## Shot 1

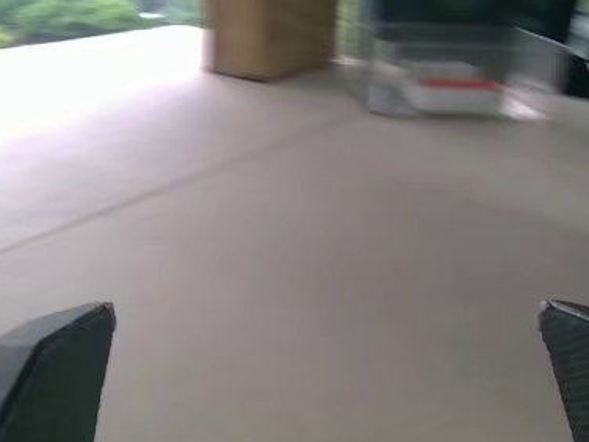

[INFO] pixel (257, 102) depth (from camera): 57.4 cm
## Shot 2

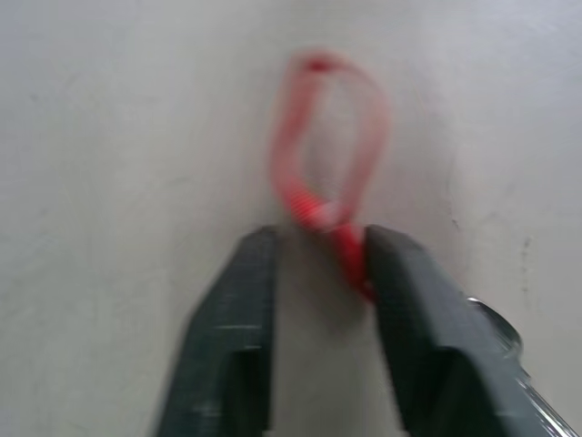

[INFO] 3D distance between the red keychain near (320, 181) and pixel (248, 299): 4.7 cm
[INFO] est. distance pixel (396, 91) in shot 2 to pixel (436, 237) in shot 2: 4.9 cm
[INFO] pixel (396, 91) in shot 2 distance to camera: 11.6 cm
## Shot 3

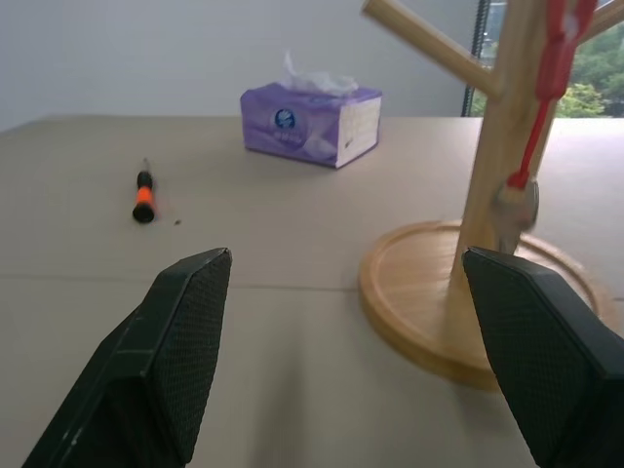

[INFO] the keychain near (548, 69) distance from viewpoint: 14.4 cm
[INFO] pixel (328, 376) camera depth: 16.2 cm
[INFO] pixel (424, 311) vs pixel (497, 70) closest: pixel (497, 70)
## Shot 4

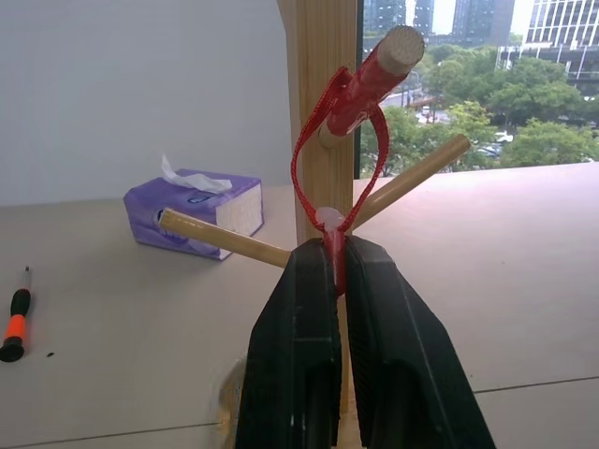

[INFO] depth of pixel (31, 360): 27.8 cm
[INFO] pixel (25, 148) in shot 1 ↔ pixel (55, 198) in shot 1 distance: 9.4 cm
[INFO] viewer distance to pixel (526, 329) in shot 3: 7.2 cm
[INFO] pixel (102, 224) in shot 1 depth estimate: 31.0 cm
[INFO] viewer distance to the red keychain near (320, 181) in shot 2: 10.3 cm
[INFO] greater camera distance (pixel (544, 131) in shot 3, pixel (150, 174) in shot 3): pixel (150, 174) in shot 3
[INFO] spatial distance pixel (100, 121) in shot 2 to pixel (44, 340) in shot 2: 6.3 cm
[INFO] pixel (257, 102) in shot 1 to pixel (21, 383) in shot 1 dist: 52.3 cm
